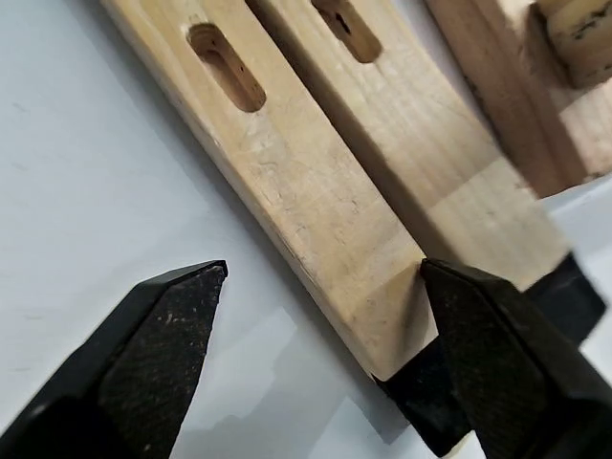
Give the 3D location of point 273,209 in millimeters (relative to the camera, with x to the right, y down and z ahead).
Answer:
(-13, -12, 91)

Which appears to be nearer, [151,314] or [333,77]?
[151,314]

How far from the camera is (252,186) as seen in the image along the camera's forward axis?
0.297 ft

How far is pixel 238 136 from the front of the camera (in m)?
0.092

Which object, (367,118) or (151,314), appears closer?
(151,314)

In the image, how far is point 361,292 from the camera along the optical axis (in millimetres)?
93

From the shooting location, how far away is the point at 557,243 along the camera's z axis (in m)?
0.105

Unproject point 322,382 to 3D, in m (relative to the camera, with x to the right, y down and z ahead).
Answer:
(0.003, 0.047, 0.102)

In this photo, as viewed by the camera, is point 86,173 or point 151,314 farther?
point 86,173

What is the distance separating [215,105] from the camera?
0.301 feet

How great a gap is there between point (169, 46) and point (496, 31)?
12.5 cm

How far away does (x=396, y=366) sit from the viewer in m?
0.093

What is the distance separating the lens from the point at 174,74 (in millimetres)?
90

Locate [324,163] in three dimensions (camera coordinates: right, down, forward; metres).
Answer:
(0.003, -0.028, 0.096)

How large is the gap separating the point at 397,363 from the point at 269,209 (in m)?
0.064

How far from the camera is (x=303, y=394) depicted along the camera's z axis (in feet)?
0.330

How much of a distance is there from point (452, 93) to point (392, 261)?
67 mm

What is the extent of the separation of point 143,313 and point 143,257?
0.136 feet

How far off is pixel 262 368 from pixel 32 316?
0.236 ft

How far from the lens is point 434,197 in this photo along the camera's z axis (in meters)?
0.099

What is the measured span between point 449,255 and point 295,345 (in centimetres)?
6.2
